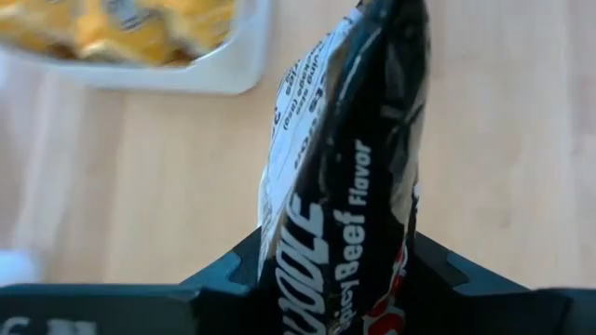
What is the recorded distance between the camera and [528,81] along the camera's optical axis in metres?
0.236

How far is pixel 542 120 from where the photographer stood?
0.758 ft

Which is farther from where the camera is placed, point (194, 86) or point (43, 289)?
point (194, 86)

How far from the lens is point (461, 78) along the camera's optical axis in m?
0.243

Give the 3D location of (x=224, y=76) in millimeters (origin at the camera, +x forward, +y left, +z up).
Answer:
(225, 57, 70)

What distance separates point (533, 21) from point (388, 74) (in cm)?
27.9

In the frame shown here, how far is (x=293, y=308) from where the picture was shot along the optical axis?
0.063 metres

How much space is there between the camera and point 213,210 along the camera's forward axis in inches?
9.94

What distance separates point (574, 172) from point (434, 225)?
11.0 cm

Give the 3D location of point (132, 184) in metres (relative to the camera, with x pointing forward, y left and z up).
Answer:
(0.265, 0.148, -0.013)

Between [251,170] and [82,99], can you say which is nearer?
[251,170]

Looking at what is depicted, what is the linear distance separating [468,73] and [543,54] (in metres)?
0.059

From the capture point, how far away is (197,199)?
25.6cm

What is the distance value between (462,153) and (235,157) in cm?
18.4

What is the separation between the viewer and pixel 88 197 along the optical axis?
268 millimetres

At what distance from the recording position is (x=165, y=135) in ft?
0.880

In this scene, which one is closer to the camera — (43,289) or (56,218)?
(43,289)
